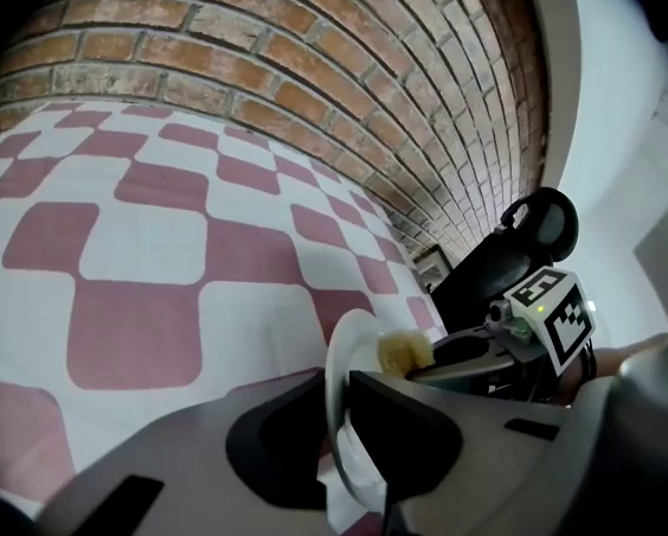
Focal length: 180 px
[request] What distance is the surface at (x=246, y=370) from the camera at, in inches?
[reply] Around 3.8 in
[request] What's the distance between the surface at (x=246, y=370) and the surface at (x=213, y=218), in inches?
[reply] Around 5.1 in
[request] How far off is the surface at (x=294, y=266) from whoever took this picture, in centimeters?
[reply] Around 17.2 cm
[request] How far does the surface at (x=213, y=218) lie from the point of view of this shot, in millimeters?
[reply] Around 143 mm
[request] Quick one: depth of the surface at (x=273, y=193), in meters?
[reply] Around 0.218 m
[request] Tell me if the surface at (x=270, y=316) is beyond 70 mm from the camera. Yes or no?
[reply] Yes
